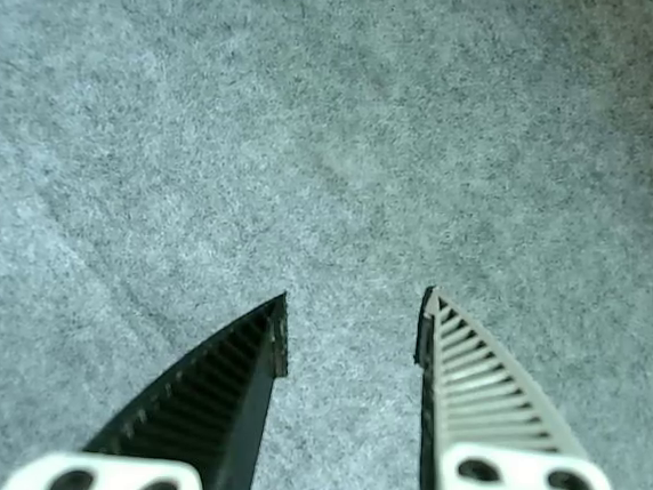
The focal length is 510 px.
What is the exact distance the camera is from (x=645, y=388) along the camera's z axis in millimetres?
223

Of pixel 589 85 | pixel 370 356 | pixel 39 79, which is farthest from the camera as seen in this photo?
pixel 589 85

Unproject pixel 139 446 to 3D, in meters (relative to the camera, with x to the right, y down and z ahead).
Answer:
(-0.029, 0.032, 0.081)

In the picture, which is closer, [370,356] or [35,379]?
[35,379]

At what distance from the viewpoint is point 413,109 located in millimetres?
188

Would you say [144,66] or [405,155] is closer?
[144,66]

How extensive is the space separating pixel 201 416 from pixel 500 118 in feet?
0.52

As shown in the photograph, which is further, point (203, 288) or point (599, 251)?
point (599, 251)

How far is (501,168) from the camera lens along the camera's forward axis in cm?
19.9

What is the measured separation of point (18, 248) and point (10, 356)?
3.3cm

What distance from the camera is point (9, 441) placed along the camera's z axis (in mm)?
156

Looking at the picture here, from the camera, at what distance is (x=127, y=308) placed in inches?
6.44

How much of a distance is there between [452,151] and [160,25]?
0.11 m

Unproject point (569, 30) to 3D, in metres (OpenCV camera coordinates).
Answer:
(0.095, -0.084, 0.203)

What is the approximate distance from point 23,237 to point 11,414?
0.177 feet

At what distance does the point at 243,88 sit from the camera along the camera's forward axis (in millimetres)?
171

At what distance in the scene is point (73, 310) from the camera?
6.27 inches

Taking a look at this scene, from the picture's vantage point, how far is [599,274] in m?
0.21

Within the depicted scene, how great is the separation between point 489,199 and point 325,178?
0.213ft

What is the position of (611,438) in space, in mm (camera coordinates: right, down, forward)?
(119, 80, 219)

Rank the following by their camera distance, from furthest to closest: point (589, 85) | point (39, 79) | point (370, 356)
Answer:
point (589, 85), point (370, 356), point (39, 79)

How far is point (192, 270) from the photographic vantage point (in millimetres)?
168

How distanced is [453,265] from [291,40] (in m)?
0.10
